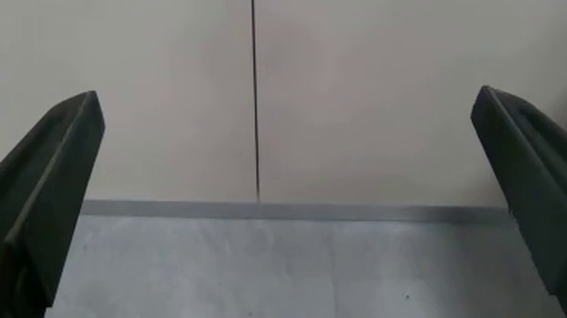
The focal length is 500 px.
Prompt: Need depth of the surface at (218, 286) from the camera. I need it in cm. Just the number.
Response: 79.7

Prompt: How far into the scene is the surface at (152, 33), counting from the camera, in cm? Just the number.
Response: 52.2

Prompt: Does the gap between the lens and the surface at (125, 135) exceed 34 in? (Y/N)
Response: N.

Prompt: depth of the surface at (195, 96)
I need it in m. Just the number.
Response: 0.592

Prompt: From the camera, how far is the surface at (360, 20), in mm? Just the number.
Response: 517

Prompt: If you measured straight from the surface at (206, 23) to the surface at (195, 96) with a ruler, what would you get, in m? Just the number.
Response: 0.103

